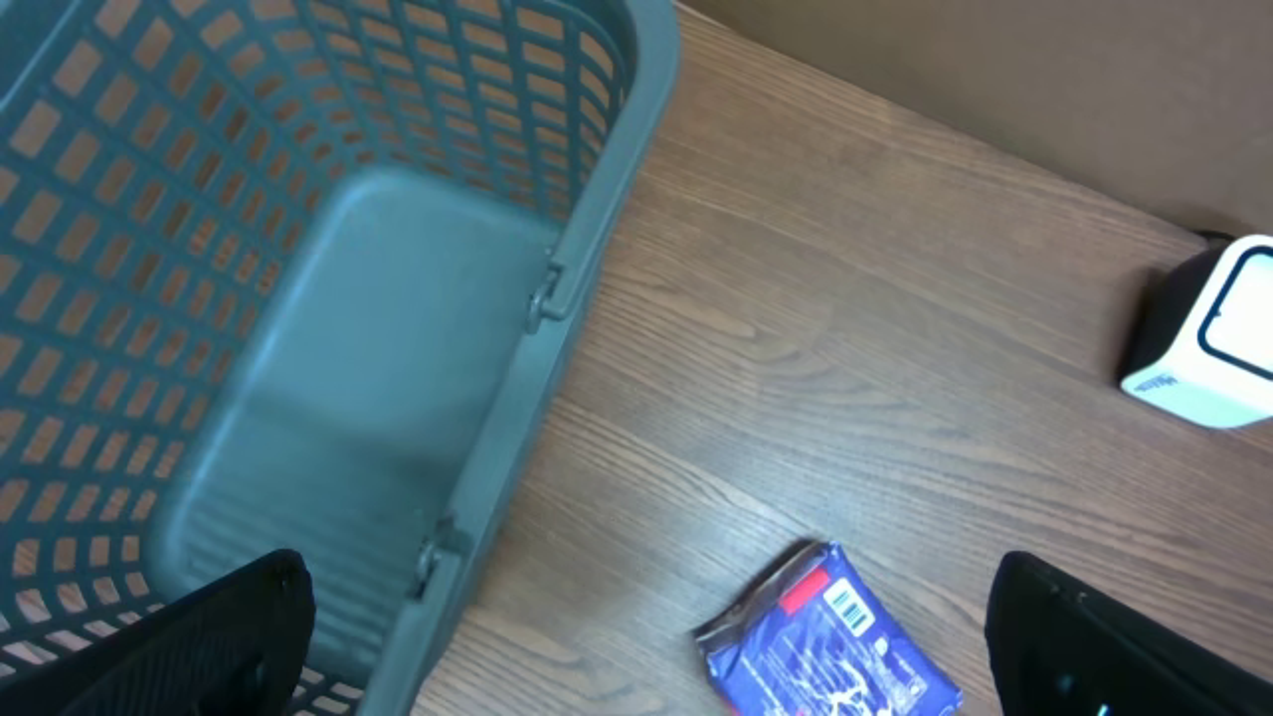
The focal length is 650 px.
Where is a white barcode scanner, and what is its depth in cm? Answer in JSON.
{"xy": [1200, 355], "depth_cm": 46.5}
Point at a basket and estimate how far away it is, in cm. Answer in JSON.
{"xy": [315, 179], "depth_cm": 50.1}
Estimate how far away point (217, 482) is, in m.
0.48
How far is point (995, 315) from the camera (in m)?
0.54
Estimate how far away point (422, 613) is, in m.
0.19
